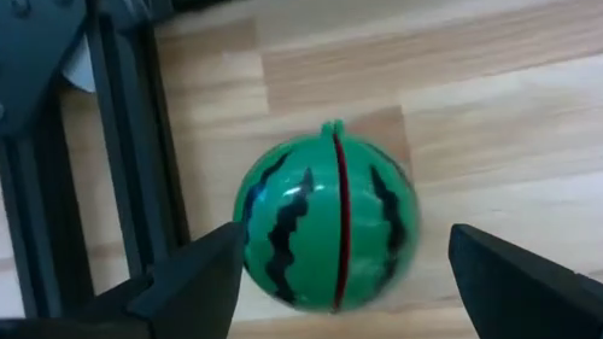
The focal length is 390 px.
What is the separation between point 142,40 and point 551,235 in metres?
0.187

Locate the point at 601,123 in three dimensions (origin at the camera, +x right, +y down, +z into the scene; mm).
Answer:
(115, -18, 146)

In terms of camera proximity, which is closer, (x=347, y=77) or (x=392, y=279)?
(x=392, y=279)

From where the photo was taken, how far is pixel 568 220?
0.150 metres

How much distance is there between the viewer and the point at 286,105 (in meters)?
0.170

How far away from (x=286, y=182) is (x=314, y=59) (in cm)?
7.3

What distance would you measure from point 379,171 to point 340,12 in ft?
0.273

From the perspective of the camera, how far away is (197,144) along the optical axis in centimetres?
17.9

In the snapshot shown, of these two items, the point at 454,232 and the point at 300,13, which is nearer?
the point at 454,232

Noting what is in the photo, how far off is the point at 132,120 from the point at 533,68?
16.2 centimetres

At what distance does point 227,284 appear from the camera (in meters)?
0.091

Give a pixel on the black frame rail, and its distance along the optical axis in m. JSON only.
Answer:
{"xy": [135, 168], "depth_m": 0.164}

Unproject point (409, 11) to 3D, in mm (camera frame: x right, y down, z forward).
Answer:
(44, -64, 158)

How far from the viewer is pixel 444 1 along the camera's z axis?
0.155 meters

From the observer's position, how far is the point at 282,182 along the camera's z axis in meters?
0.116

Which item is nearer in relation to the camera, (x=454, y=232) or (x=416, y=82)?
(x=454, y=232)

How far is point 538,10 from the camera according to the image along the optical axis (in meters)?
0.148

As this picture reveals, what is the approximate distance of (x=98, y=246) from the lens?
0.190 meters
